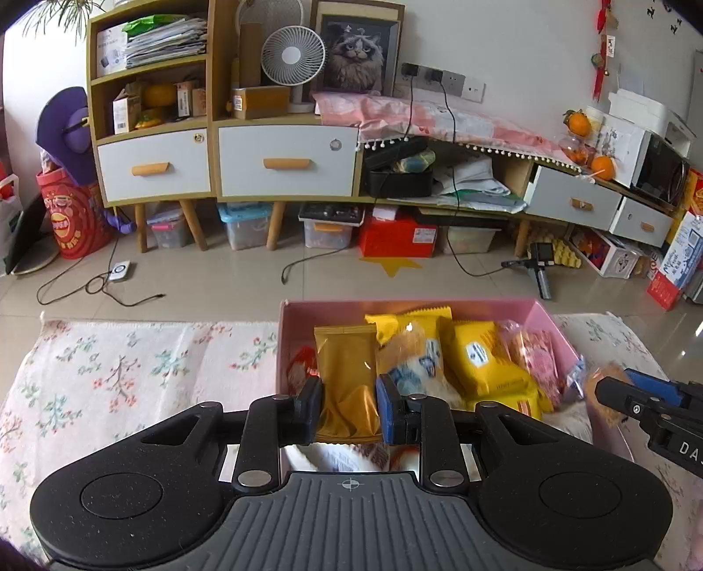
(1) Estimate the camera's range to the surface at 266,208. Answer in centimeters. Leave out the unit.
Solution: 91.3
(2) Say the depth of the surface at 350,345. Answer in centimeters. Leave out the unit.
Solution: 14.1
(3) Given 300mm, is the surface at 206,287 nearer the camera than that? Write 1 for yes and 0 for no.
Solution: 0
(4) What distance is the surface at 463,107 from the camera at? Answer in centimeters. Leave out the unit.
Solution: 96.3
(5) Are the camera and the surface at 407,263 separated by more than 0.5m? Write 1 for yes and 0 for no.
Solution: 1
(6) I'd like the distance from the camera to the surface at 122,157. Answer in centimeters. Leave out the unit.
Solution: 68.1
